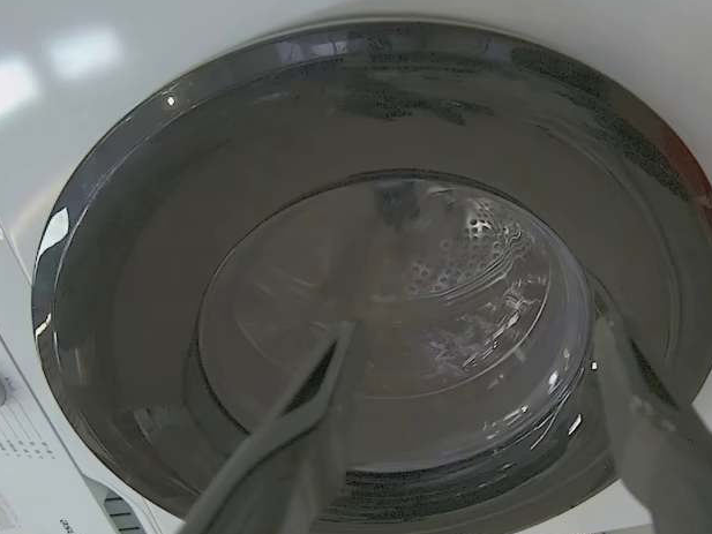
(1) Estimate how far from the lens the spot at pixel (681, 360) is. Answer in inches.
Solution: Estimated at 14.2 inches.
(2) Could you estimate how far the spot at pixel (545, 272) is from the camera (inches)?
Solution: Roughly 15.7 inches from the viewpoint.
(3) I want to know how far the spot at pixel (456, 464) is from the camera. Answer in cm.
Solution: Roughly 49.2 centimetres.
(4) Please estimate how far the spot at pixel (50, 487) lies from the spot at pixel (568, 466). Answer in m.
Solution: About 0.426 metres.
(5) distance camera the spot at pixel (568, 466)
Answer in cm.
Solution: Depth: 45.6 centimetres.
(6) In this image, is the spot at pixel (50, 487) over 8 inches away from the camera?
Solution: Yes
